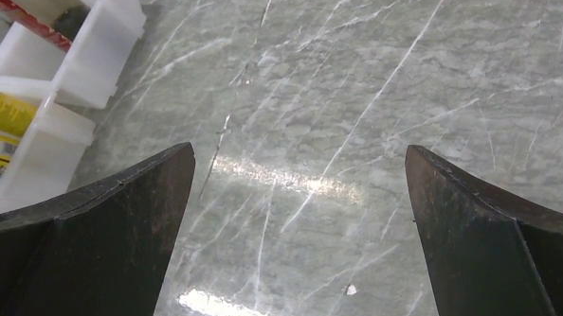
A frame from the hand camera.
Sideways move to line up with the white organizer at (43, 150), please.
Left: 287 mm.
